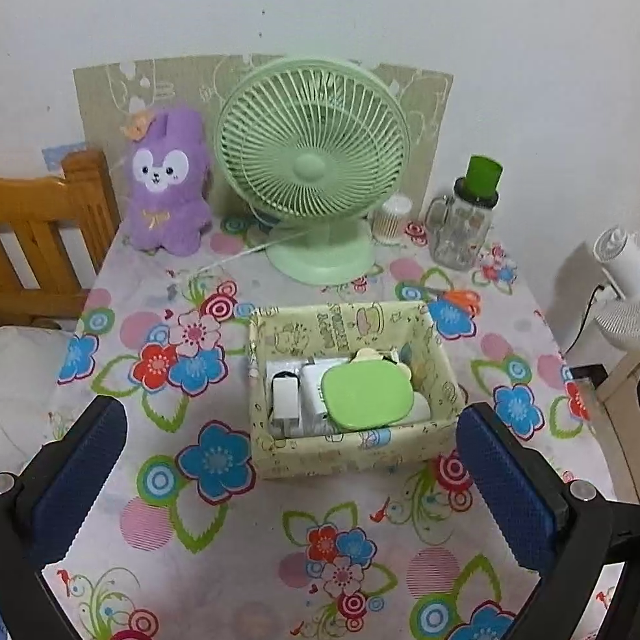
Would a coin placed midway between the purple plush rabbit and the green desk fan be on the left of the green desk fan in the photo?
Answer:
yes
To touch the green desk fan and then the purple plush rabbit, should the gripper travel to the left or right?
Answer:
left
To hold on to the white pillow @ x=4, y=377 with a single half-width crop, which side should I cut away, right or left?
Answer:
right
